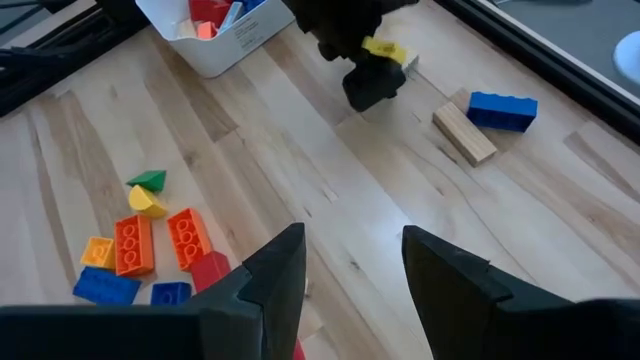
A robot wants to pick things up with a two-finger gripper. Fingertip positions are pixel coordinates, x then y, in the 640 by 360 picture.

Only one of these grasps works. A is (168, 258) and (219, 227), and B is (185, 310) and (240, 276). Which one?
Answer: A

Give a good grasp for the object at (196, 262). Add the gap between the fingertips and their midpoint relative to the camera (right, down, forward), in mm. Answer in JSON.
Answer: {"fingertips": [[174, 266], [217, 234]], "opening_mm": 59, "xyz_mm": [-142, 76, 360]}

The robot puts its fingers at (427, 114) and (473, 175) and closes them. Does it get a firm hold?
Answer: No

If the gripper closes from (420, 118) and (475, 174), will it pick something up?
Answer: No

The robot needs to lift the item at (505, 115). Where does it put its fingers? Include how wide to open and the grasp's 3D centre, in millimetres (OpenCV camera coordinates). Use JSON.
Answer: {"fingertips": [[450, 98], [506, 155]], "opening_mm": 89, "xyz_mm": [167, -62, 354]}

